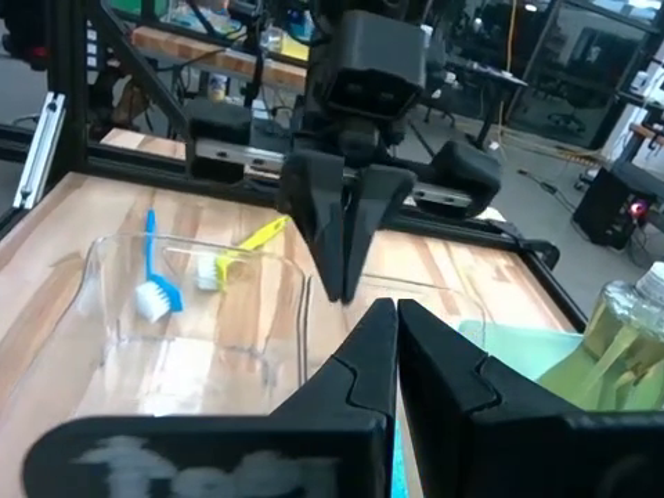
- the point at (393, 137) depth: 10.8in
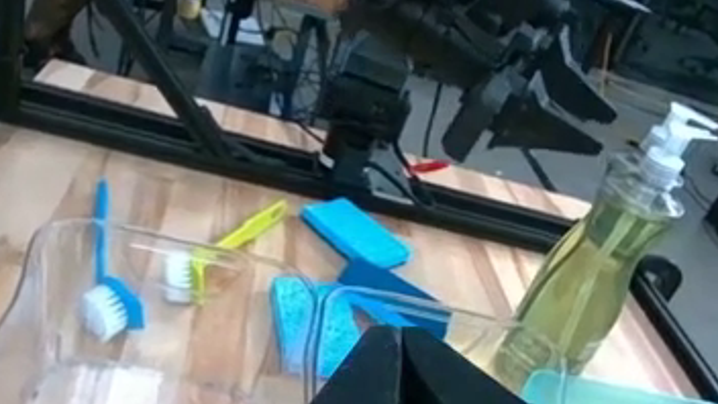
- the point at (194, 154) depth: 28.0in
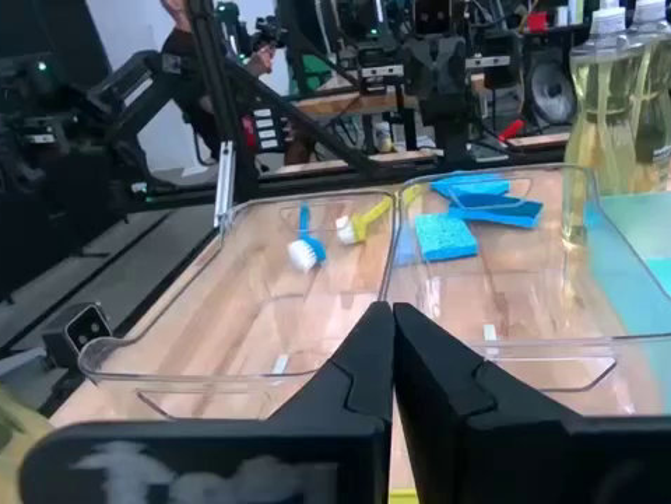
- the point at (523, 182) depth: 25.4in
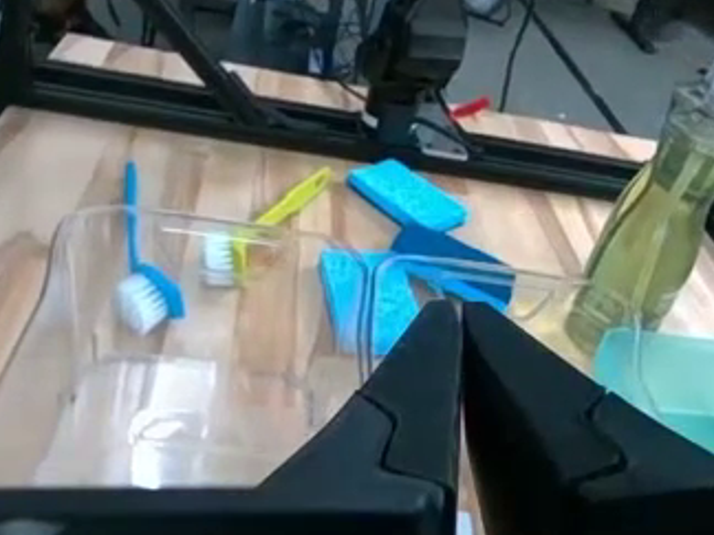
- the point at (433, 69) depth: 26.7in
